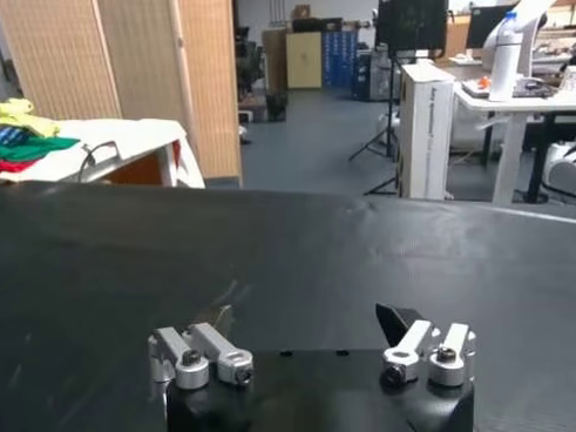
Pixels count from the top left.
deeper of point (x=568, y=344) and point (x=51, y=269) ... Point (x=51, y=269).
lens-to-point (x=69, y=402) distance ... 0.278m.
distance from point (x=51, y=269) to point (x=568, y=344) ... 0.526m.
point (x=226, y=210) / point (x=343, y=274) distance ... 0.231m.
